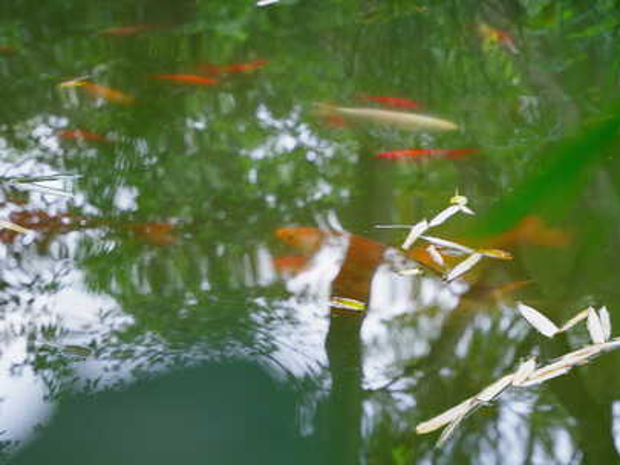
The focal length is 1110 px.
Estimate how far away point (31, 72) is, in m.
2.240
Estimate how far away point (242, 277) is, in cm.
164.5
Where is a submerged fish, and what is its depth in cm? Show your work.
Position in the image: (389, 118)
Opposite edges: (316, 106), (458, 127)
Apparent span = √((458 - 316)² + (127 - 106)²) = 144 px
Real span ≈ 26.7 cm
Depth = focal length × real span / apparent span = 1110 × 26.7 / 144 = 205.8 cm
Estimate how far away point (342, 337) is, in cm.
153.8
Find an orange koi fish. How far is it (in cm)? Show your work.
Position in the image: (426, 153)
Opposite edges: (377, 155), (478, 150)
Apparent span = √((478 - 377)² + (155 - 150)²) = 101 px
Real span ≈ 17.8 cm
Depth = focal length × real span / apparent span = 1110 × 17.8 / 101 = 195.6 cm
